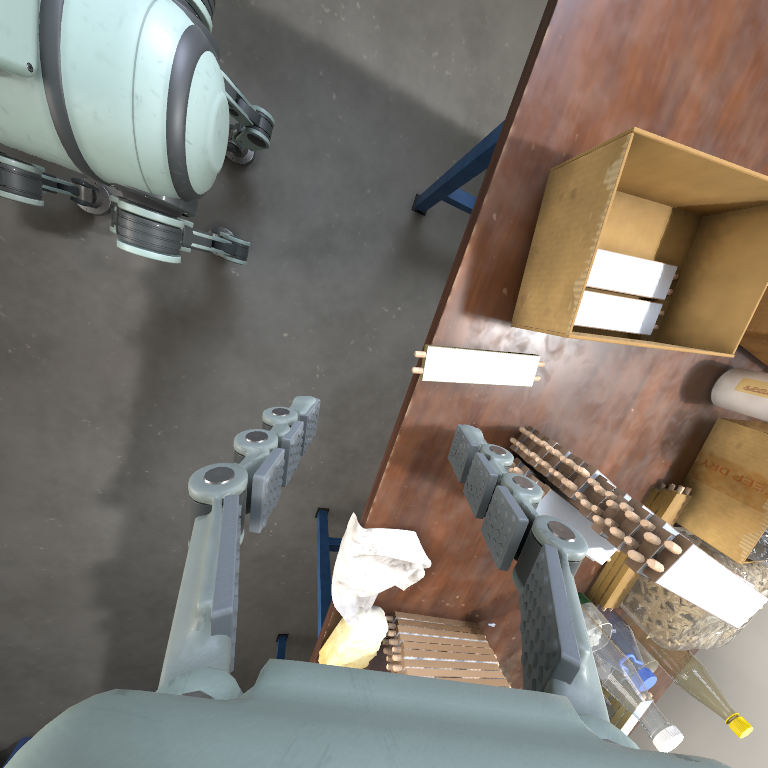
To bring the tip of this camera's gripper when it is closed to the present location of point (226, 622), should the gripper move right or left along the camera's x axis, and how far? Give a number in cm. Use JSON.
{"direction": "left", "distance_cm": 3.0}

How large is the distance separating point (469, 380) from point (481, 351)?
43mm

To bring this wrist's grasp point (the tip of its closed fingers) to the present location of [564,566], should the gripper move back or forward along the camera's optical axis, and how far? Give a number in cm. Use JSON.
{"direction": "back", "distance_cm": 7.0}

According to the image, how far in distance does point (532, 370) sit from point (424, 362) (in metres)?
0.17

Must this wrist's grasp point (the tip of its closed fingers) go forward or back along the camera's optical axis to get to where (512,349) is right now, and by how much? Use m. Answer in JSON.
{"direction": "forward", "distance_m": 0.268}

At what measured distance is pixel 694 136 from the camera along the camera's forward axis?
37.6 centimetres

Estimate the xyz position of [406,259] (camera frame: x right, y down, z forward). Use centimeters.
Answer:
(8.6, -47.4, 109.3)

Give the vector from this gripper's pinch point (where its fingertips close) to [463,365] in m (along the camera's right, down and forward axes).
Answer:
(0.107, -0.055, 0.246)

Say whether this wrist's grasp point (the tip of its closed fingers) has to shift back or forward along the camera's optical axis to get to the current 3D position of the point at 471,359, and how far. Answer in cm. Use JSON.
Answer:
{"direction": "forward", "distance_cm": 24.6}

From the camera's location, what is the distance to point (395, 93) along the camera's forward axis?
0.93m

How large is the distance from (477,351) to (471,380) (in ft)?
0.14

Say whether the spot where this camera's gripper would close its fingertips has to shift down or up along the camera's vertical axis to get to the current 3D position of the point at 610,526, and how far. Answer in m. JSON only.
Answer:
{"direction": "down", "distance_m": 0.117}

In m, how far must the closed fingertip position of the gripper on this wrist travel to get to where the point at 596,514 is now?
0.33

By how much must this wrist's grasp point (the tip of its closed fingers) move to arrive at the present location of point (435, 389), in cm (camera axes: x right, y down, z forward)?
(7.2, -2.2, 26.1)

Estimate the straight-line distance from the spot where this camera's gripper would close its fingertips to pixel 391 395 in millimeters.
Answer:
1109

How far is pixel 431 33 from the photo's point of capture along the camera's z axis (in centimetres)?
89.9

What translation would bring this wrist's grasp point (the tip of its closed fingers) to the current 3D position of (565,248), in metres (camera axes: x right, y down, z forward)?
(0.201, -0.181, 0.173)

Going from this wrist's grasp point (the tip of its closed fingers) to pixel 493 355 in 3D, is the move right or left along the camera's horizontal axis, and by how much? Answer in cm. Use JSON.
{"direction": "right", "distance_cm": 15.1}

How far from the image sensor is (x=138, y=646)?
1371 millimetres

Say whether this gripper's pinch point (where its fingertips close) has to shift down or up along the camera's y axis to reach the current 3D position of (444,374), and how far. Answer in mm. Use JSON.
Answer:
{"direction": "up", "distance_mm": 43}
